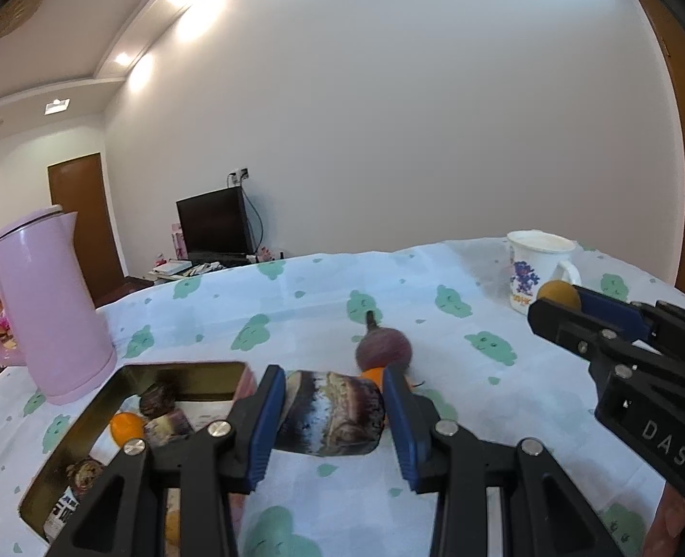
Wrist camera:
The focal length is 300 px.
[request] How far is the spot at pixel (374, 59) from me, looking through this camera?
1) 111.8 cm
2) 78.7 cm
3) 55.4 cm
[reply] 1) 111.8 cm
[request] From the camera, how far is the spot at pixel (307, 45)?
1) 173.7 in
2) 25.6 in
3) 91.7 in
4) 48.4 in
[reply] 4) 48.4 in
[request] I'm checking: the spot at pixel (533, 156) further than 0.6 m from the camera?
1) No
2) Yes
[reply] 2) Yes
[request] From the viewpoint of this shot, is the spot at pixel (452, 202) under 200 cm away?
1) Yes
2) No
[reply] 1) Yes
